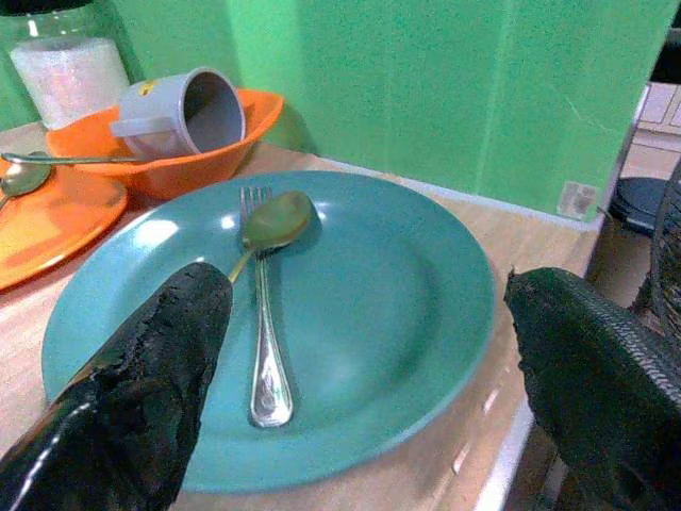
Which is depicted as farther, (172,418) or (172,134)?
(172,134)

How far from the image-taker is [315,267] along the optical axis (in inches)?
10.46

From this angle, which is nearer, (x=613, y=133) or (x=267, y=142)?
(x=613, y=133)

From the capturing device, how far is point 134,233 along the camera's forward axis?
26.3cm

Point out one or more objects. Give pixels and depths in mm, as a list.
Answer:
- green-bowled spoon [275,220]: 272 mm
- silver fork [262,350]: 214 mm

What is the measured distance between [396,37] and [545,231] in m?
0.17

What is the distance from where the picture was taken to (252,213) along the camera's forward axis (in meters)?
0.29

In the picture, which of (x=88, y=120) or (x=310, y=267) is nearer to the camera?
(x=310, y=267)

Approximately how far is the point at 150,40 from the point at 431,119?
1.056ft

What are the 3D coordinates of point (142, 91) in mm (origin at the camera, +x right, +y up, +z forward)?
(-157, 126, 336)

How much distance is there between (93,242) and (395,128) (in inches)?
9.36

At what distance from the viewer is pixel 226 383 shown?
0.664ft

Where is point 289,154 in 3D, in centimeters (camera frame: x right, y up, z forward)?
(-4.8, 9.0, 40.2)

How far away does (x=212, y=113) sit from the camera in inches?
13.84

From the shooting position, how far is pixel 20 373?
22.4cm

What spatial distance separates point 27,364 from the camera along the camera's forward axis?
8.97 inches

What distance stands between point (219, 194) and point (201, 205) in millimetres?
16

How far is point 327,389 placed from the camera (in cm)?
19.8
